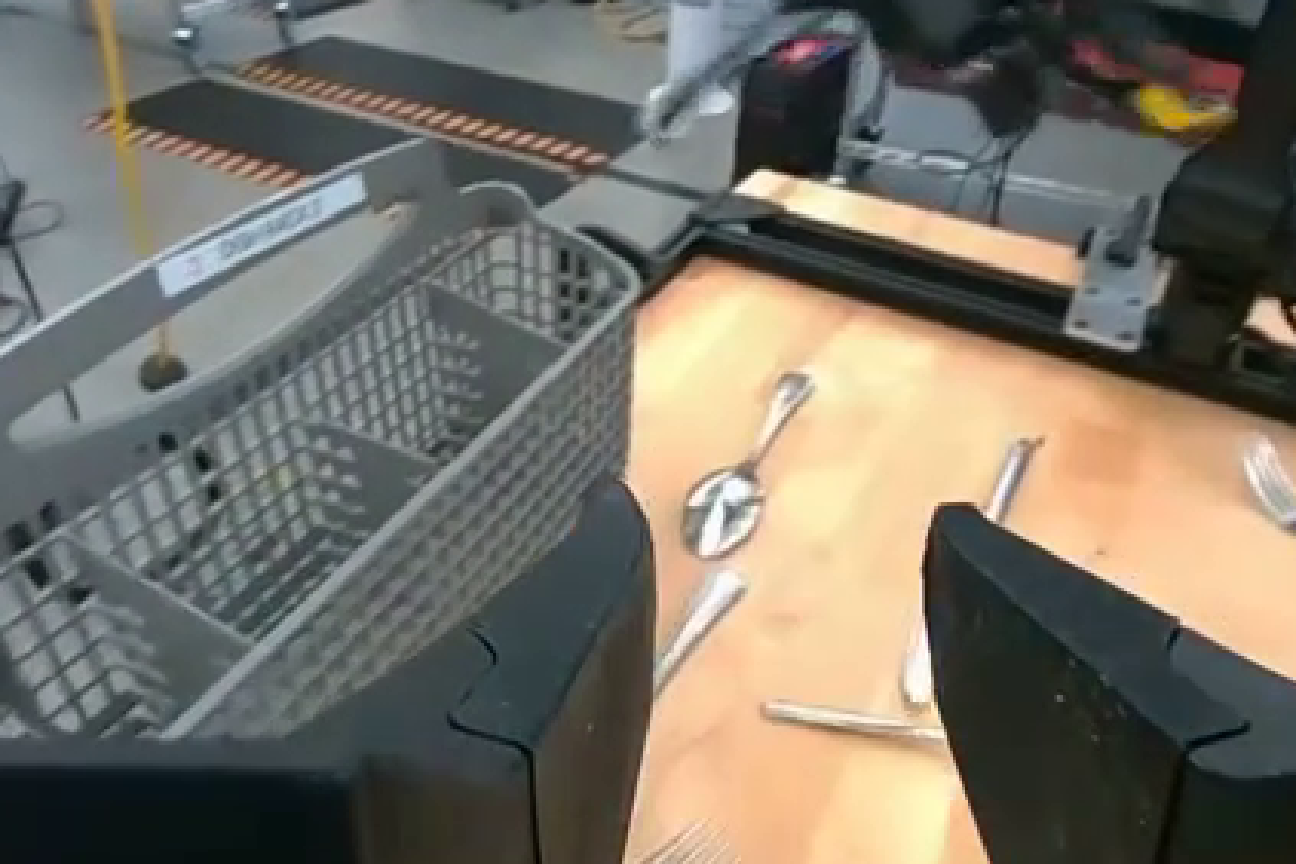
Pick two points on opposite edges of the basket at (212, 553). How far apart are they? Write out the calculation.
Real span ≈ 29.2 cm
Opposite edges: (0, 633), (603, 251)
Apparent span = √((603 - 0)² + (633 - 251)²) = 714 px
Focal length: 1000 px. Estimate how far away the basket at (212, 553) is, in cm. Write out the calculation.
Depth = focal length · real span / apparent span = 1000 · 29.2 / 714 = 40.9 cm
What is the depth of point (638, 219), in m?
2.606
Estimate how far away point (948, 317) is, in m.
0.724
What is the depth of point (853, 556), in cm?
52.7
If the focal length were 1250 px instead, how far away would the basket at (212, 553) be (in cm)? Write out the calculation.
Depth = focal length · real span / apparent span = 1250 · 29.2 / 714 = 51.1 cm
